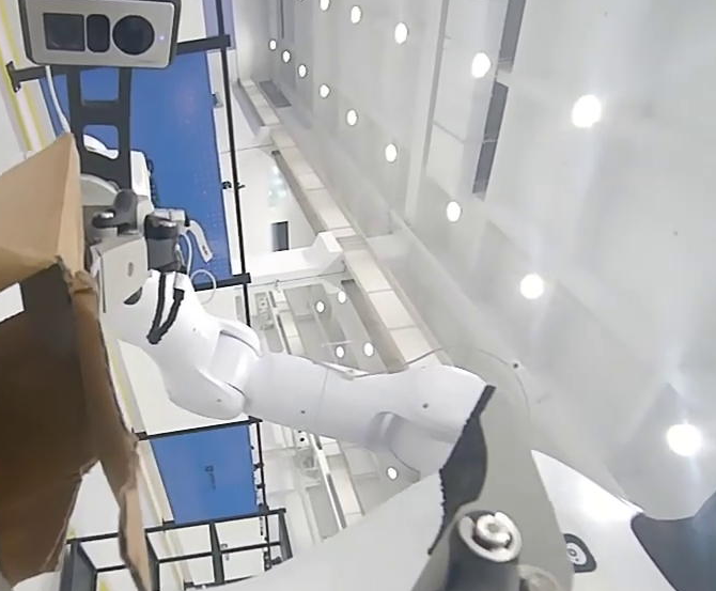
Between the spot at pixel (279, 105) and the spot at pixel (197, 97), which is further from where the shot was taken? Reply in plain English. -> Out of the spot at pixel (197, 97) and the spot at pixel (279, 105), the one further from the camera is the spot at pixel (279, 105).
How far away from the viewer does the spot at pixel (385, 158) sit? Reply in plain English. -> The spot at pixel (385, 158) appears at a camera distance of 6.86 m.
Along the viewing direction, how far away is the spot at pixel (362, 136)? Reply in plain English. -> From the lens, the spot at pixel (362, 136) is about 7.15 m away.
